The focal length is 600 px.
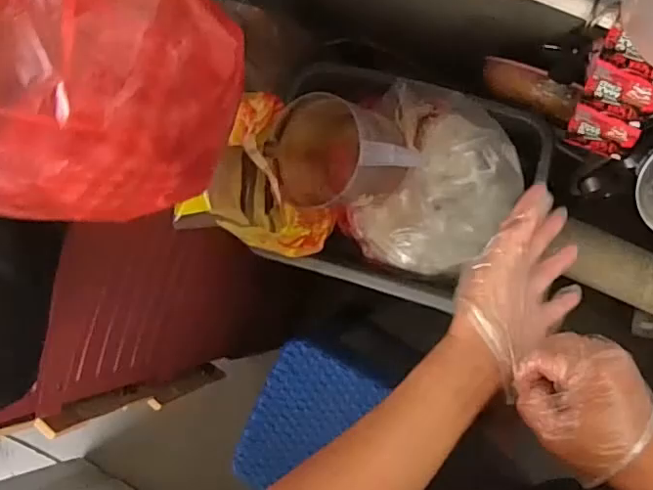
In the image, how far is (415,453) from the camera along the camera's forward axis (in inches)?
15.65

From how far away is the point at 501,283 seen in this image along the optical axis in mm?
412

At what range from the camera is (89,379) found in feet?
2.354

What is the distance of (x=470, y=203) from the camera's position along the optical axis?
2.454ft

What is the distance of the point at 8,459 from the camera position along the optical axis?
177.9 centimetres

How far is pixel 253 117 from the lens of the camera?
2.455 feet

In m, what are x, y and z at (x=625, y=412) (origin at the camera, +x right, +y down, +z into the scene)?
(0.195, 0.109, 0.351)

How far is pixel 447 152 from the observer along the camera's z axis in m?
0.774

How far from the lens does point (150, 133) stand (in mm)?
258

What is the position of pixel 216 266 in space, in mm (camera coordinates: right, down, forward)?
(-180, 29, 973)

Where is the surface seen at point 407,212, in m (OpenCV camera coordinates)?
(0.105, -0.042, 0.786)

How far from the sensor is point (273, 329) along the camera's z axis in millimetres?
1201
